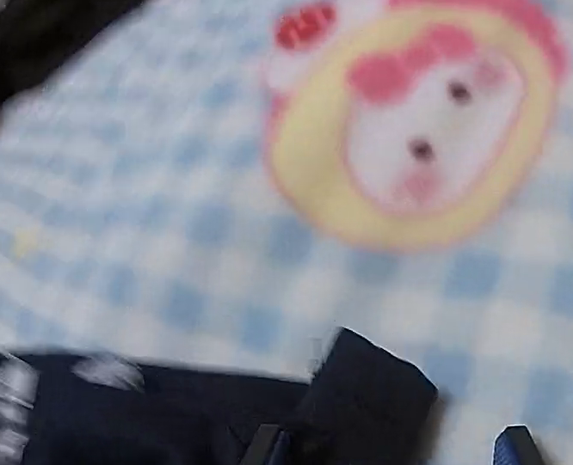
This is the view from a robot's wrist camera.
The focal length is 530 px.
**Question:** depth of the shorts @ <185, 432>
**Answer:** 135 millimetres

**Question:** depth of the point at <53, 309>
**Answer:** 207 millimetres

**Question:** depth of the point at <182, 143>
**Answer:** 217 millimetres

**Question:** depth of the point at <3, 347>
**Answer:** 228 millimetres

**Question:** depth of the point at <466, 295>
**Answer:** 134 millimetres

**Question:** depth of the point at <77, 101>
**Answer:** 356 millimetres

